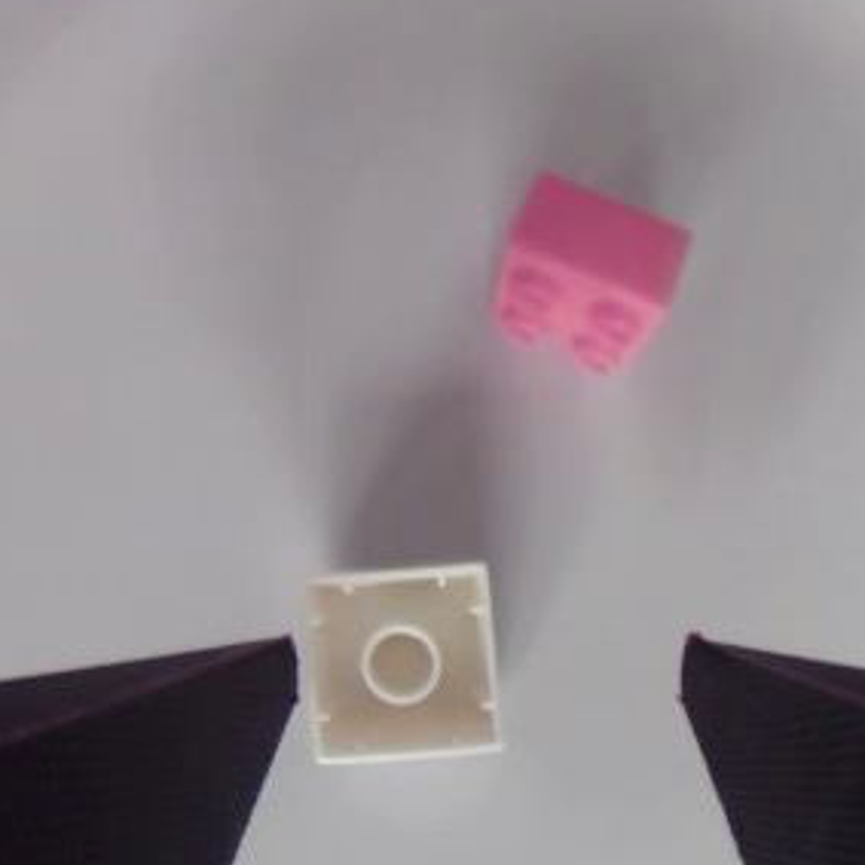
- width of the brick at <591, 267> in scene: 0.031 m.
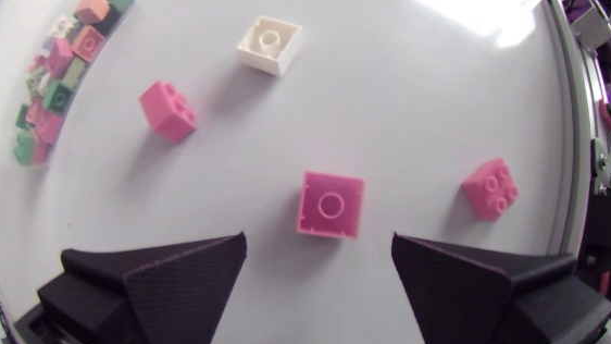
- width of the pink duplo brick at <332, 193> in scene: 0.032 m.
